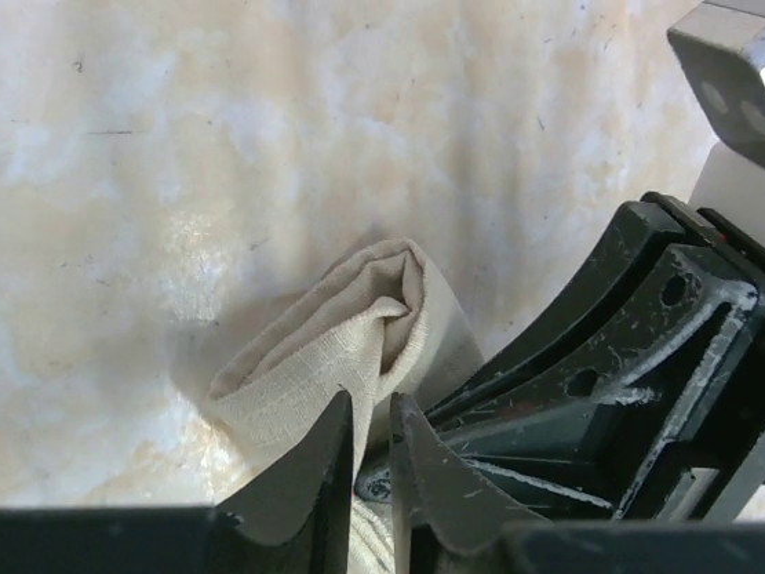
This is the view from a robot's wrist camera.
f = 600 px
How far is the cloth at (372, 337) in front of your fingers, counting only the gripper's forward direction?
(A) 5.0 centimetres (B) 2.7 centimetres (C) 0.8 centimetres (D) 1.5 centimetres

B

